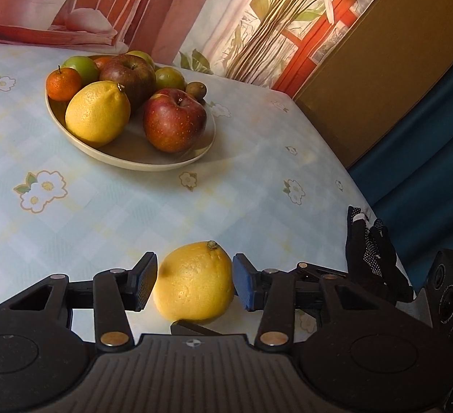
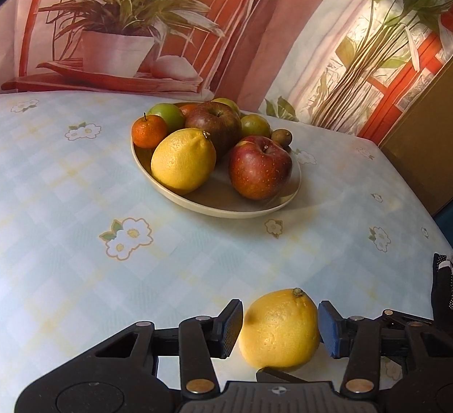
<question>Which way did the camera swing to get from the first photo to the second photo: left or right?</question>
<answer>left</answer>
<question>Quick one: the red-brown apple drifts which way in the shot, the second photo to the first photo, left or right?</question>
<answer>left</answer>
